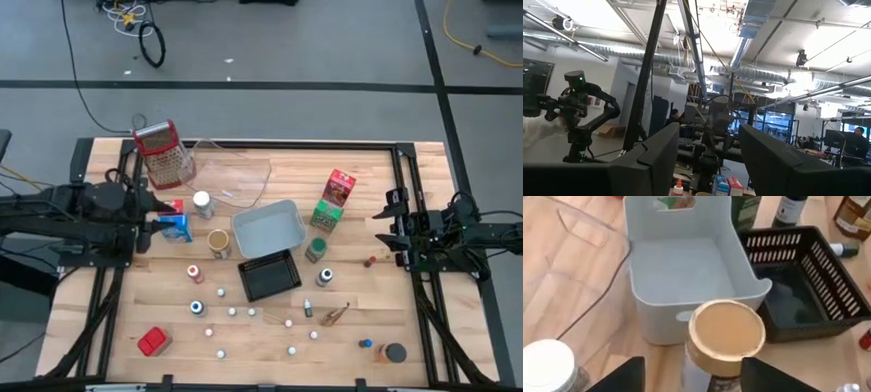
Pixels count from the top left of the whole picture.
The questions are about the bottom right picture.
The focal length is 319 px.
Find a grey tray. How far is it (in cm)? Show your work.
Location: (688, 267)
Opposite edges: (629, 280), (735, 231)
Span in the image = sqrt((735 - 629)^2 + (280 - 231)^2) = 117 px
Physical span ≈ 14.9 cm
Depth = focal length * physical span / span in the image = 319 * 14.9 / 117 = 40.6 cm
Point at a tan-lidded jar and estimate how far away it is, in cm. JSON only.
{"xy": [721, 355], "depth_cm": 23.2}
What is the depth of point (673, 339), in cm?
34.8
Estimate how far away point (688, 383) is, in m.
0.288
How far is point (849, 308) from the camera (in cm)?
36.4
